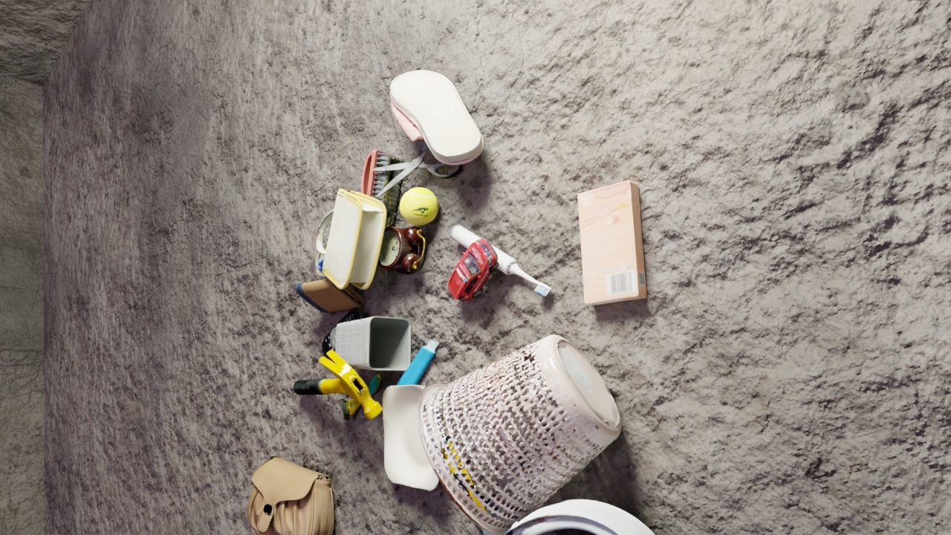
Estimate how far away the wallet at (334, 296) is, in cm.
129.2
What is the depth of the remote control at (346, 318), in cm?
129.2
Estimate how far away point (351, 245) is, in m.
1.186
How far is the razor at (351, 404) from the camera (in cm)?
122.8
